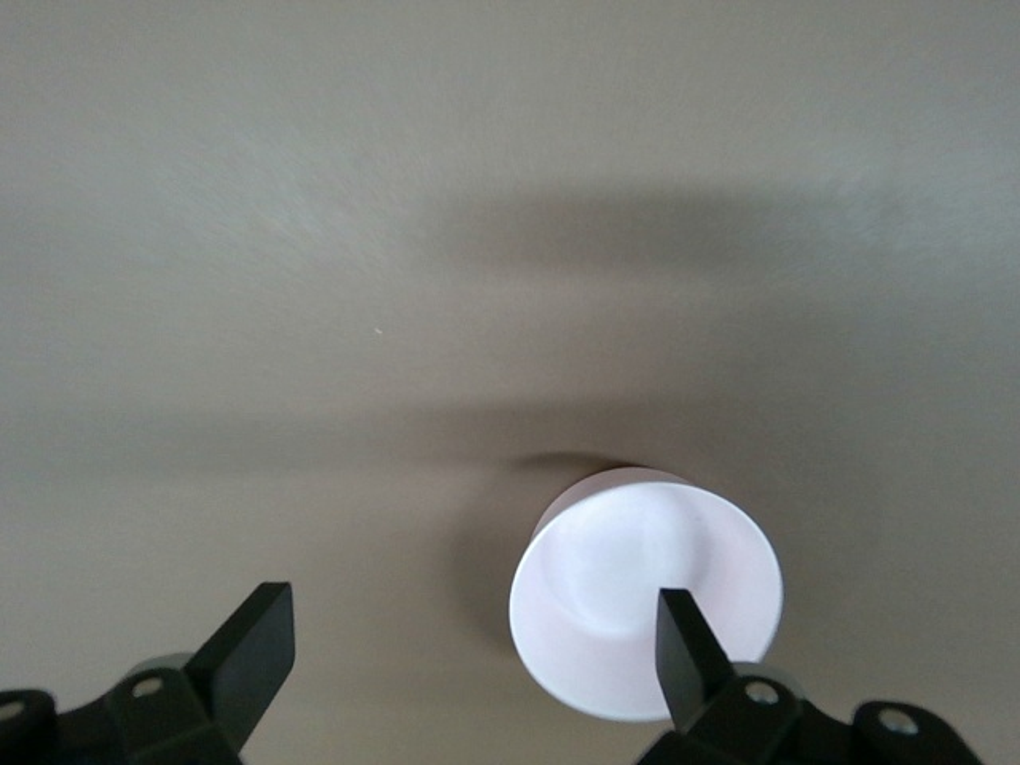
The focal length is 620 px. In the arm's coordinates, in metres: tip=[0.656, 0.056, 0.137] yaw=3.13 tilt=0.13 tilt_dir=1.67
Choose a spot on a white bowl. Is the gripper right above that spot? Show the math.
White bowl: at (631, 533)
Where the gripper would land: (489, 455)
Error right in the picture ≈ 0.071 m
Error up in the picture ≈ -0.043 m
Picture right, in the arm's axes = (cos(yaw), sin(yaw)) = (cos(3.13), sin(3.13)) = (-1.000, 0.012)
Picture up, in the arm's axes = (-sin(yaw), cos(yaw)) = (-0.012, -1.000)
Move = error right × picture right + error up × picture up = 0.071 × (-1.000, 0.012) + (-0.043) × (-0.012, -1.000) = (-0.070, 0.044) m
Goal = tip + move = (0.656, 0.056) + (-0.070, 0.044) = (0.586, 0.100) m
Length of the move = √((-0.070)² + 0.044²) = 0.083 m
Lined up (within 0.02 m)? 0.083 ≥ 0.02, so no
